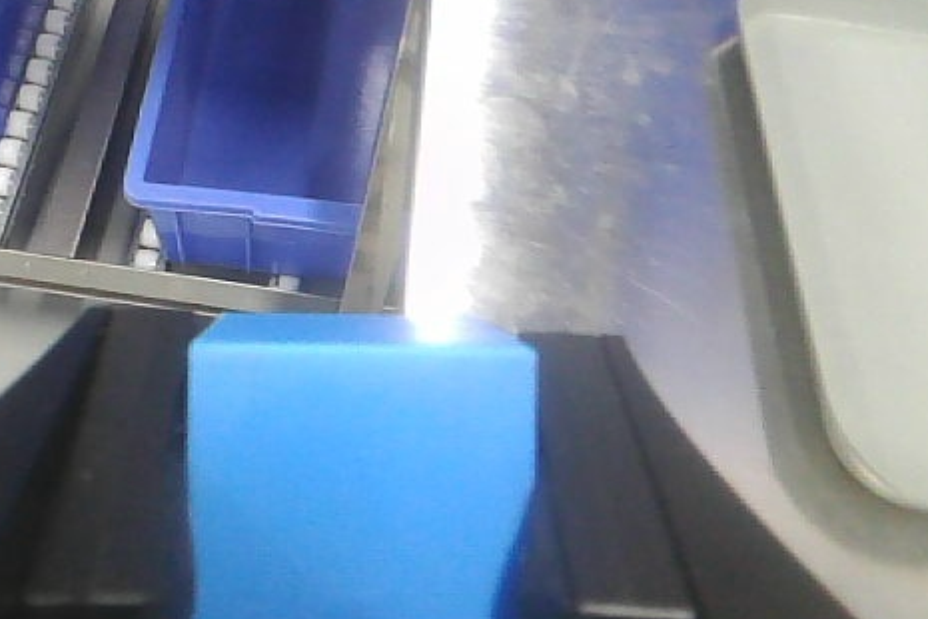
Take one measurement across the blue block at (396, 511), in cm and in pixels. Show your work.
Physical span ≈ 3.1 cm
Endpoints: (193, 508), (524, 513)
Span in pixels = √((524 − 193)² + (513 − 508)²) = 331 px
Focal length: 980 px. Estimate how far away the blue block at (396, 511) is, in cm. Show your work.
Depth = focal length × physical span ÷ span in pixels = 980 × 3.1 ÷ 331 = 9.2 cm
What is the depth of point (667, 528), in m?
0.083
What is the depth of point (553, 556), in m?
0.082
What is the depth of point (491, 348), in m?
0.094
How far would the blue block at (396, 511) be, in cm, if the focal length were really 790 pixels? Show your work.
Depth = focal length × physical span ÷ span in pixels = 790 × 3.1 ÷ 331 = 7.4 cm
